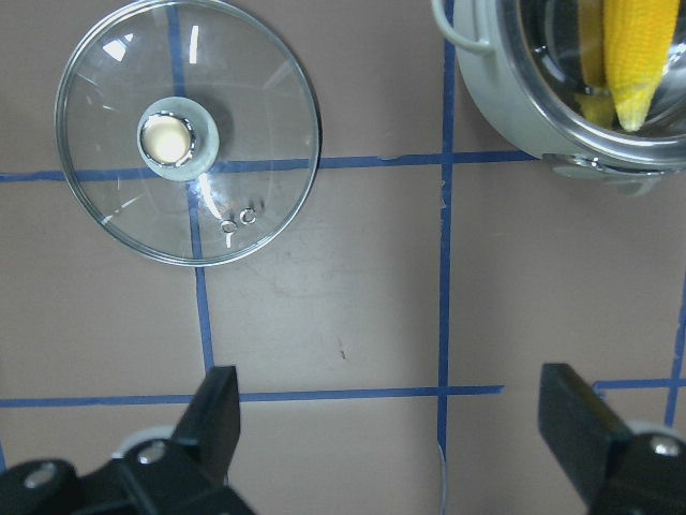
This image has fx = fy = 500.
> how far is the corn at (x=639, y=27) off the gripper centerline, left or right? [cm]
18.8cm right, roughly.
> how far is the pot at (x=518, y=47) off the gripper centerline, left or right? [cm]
8.9cm right, roughly.
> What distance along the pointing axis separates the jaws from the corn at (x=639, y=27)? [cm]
23.8cm forward.
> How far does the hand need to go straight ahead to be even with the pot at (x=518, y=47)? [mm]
189mm or so.
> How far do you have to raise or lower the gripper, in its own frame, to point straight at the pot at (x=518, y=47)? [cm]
Move the gripper 13.4cm up.
